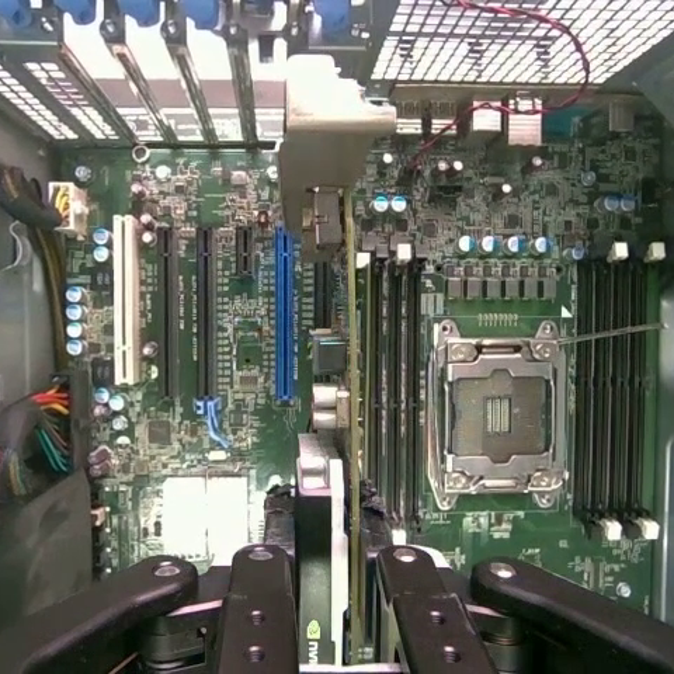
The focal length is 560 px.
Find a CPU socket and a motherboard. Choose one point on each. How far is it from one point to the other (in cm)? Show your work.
CPU socket: at (496, 410), depth ≈ 29.9 cm
Motherboard: at (499, 253), depth ≈ 29.7 cm
Offset in the image plane ≈ 8.5 cm
Depth offset = 29.9 − 29.7 = 0.2 cm
Distance = √(offset in the image plane² + depth offset²) = √(8.5² + 0.2²) = 8.5 cm
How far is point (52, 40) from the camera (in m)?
0.18
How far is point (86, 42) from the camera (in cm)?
18.7
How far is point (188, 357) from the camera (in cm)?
29.4
